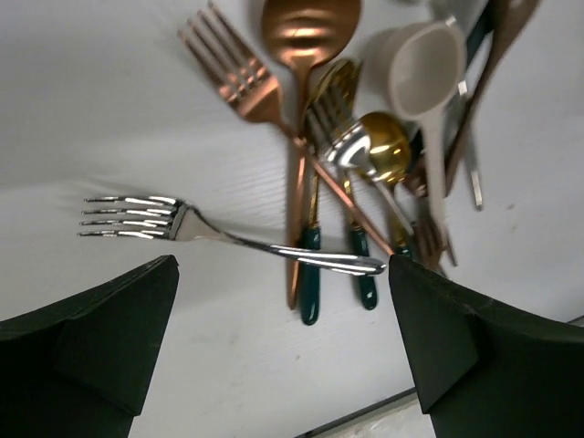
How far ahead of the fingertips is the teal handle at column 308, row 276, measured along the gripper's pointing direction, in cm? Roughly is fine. Approximately 5cm.
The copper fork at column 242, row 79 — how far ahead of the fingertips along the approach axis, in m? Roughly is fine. Approx. 0.08m.
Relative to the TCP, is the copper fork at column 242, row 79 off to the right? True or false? false
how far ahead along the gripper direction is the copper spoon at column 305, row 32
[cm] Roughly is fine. 9cm ahead.
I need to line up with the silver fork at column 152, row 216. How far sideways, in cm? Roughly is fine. 7cm to the left, more or less.
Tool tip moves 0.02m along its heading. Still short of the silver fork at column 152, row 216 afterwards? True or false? true
